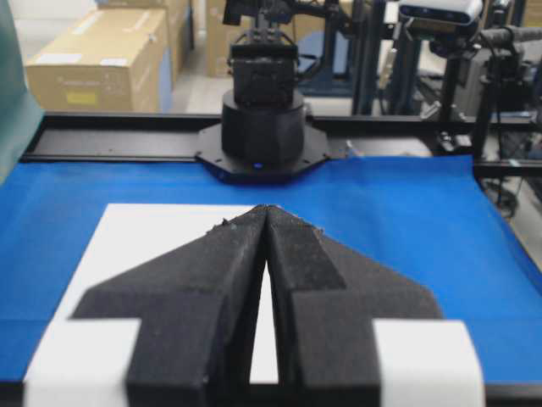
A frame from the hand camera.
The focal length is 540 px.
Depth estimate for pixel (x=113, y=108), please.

I'd estimate 85.8 in.

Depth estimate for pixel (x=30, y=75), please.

I'd estimate 83.4 in.

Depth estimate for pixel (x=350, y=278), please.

I'd estimate 2.8 in.

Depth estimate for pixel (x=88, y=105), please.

I'd estimate 85.7 in.

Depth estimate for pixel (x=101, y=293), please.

I'd estimate 2.6 in.

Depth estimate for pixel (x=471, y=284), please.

I'd estimate 3.9 in.

